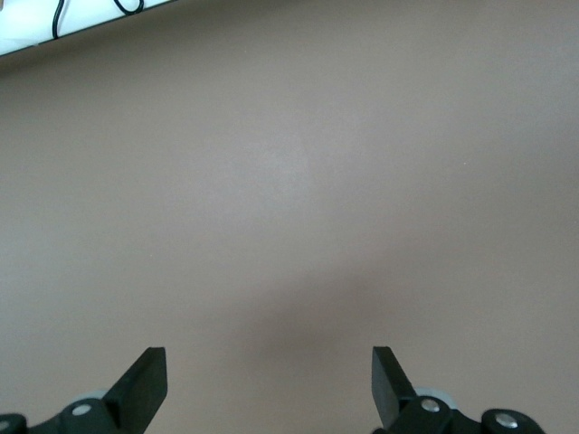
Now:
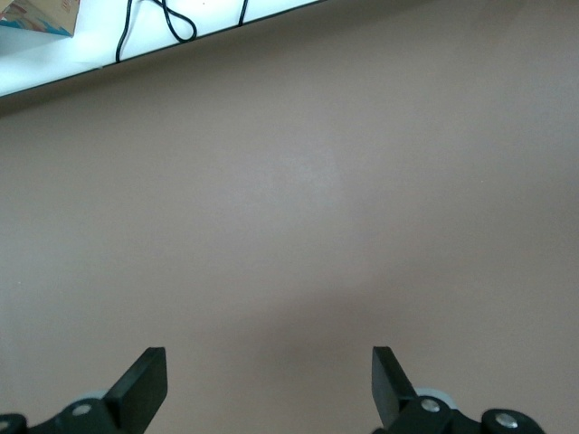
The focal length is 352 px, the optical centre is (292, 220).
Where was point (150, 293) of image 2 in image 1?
[105, 296]
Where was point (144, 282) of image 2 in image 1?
[97, 284]
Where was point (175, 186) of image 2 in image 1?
[126, 178]
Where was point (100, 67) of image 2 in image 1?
[36, 44]
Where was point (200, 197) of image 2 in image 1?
[155, 189]
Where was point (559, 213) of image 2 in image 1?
[549, 195]
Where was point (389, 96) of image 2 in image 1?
[360, 70]
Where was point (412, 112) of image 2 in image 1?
[387, 87]
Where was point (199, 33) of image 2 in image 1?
[147, 4]
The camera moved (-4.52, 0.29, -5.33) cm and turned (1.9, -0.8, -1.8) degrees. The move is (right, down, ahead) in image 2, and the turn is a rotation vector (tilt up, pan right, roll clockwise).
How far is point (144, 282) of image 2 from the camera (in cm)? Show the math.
Same point in image 1: (97, 284)
Lens distortion: small
Corrected for the turn = (97, 284) rotated by (-1.9, 0.8, 1.8) degrees = (100, 290)
Disparity in x = 100 − 144 = -44 px
Pixels from centre = 100 − 292 = -192 px
Depth = (focal length × move right − pixels from centre × move ahead) ÷ disparity = (352 × (-4.52) − (-192) × (-5.33)) ÷ (-44) = (-1591.04 − 1023.36) ÷ (-44) = -2614.4 ÷ (-44) = 59.4 cm
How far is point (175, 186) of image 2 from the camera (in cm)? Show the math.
Same point in image 1: (126, 178)
Lens distortion: small
Corrected for the turn = (126, 178) rotated by (-1.9, 0.8, 1.8) degrees = (134, 185)
Disparity in x = 134 − 175 = -41 px
Pixels from centre = 134 − 292 = -158 px
Depth = (focal length × move right − pixels from centre × move ahead) ÷ disparity = (352 × (-4.52) − (-158) × (-5.33)) ÷ (-41) = (-1591.04 − 842.14) ÷ (-41) = -2433.18 ÷ (-41) = 59.3 cm
